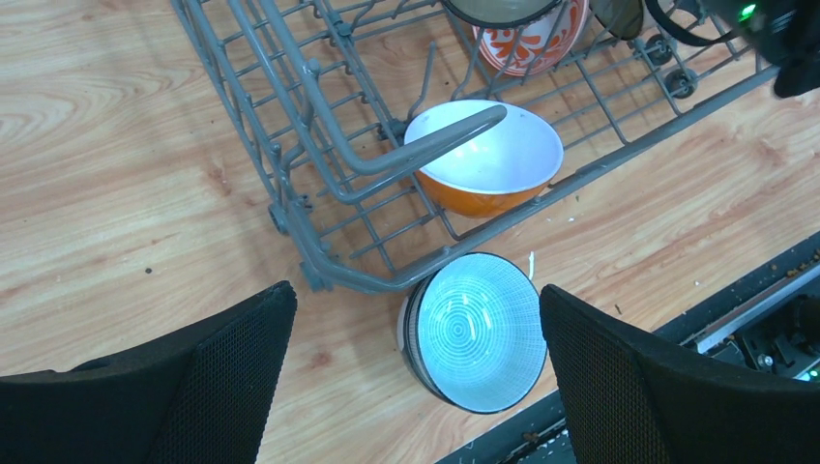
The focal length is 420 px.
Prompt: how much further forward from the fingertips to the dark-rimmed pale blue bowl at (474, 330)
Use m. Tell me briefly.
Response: 0.079 m in the pointing direction.

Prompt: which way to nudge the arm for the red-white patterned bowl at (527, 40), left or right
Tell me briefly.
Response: Right, that's it.

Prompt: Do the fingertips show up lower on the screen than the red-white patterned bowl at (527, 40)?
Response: Yes.

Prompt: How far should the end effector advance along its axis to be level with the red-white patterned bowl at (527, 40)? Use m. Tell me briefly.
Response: 0.311 m or so.

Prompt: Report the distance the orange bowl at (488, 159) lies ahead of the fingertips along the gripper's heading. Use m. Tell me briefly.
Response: The orange bowl at (488, 159): 0.172 m.

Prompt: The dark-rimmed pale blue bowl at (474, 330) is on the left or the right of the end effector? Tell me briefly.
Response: Right, that's it.

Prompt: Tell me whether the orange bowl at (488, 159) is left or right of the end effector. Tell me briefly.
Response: The answer is right.

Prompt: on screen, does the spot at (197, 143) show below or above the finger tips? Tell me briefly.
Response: In the picture, the spot at (197, 143) is above the finger tips.

